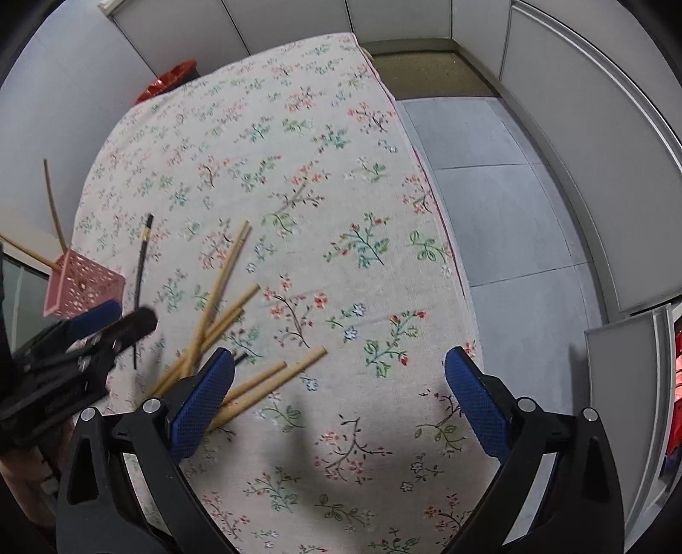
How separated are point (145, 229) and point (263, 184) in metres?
0.178

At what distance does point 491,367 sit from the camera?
0.432 meters

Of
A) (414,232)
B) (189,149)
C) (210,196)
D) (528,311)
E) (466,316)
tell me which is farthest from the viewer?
(528,311)

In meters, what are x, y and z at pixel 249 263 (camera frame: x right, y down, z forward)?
(-0.079, -0.013, 0.218)

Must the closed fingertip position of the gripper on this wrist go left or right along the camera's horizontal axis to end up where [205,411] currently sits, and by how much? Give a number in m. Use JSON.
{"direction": "left", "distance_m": 0.052}

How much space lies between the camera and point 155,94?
19.86 inches

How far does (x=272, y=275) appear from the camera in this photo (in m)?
0.209

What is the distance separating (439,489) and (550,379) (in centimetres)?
45.6

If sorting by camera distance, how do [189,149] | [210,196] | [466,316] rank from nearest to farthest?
[466,316], [210,196], [189,149]

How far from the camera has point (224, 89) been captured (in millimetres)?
335

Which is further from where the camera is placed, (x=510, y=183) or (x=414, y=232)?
(x=510, y=183)

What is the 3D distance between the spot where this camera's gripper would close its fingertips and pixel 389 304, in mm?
65

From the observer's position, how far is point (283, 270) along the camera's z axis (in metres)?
0.209

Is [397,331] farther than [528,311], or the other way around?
[528,311]

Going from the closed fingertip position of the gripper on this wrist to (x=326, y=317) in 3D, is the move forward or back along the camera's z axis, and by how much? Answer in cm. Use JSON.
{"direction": "forward", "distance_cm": 6.0}

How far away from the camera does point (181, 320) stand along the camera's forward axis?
21.7 cm

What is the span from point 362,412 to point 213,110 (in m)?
0.449

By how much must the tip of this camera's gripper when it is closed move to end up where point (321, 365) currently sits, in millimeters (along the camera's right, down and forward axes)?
(-15, 25, 50)

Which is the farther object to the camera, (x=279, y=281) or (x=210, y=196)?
(x=210, y=196)

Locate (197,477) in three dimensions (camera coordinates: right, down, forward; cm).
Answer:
(-13.4, 18.6, 16.5)

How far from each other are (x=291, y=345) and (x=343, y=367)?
0.138ft

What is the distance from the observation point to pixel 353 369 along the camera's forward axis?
0.174 meters

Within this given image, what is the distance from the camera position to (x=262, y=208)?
9.20 inches

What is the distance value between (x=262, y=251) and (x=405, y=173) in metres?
0.141

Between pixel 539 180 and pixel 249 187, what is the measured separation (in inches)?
26.82

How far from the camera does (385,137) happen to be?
0.754ft

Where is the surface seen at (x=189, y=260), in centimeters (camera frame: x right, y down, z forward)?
(-15.6, -1.9, 23.7)
